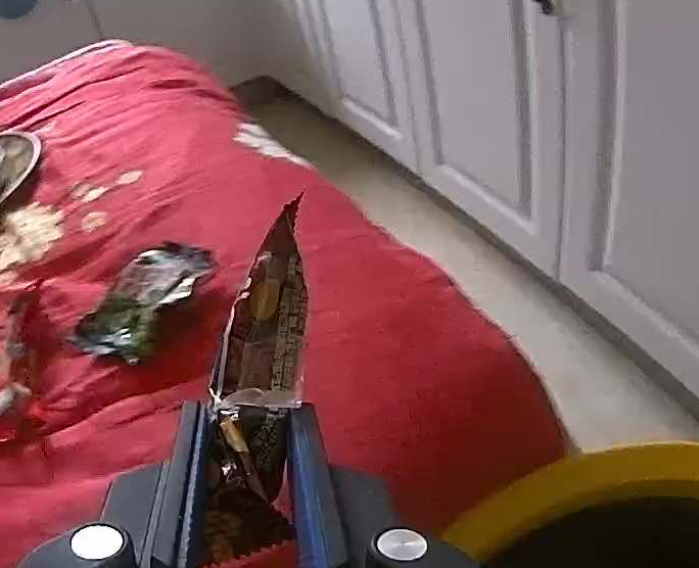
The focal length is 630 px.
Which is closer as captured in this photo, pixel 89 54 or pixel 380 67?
pixel 89 54

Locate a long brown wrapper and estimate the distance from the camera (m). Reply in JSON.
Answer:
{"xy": [269, 334], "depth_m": 0.129}

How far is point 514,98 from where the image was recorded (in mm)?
854

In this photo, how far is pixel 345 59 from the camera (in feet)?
4.262

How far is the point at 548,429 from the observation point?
0.274m

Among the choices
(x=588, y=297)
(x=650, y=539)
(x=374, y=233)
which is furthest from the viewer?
(x=588, y=297)

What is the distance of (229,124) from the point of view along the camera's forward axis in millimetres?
492

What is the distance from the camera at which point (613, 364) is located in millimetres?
909

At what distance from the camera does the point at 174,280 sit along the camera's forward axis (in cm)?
30.0

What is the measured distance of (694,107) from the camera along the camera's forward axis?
22.48 inches

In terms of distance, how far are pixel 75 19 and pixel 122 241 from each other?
4.606 feet

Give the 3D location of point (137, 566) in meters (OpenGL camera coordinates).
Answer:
(-0.027, -0.038, -0.074)

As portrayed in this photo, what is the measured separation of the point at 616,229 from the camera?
782 mm

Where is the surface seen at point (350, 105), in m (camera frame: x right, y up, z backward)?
(0.008, 0.406, -1.397)

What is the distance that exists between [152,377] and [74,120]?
34.5 cm

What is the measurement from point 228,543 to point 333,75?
138.8cm

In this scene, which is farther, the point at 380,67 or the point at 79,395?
the point at 380,67

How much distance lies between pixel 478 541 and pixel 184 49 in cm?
167.8
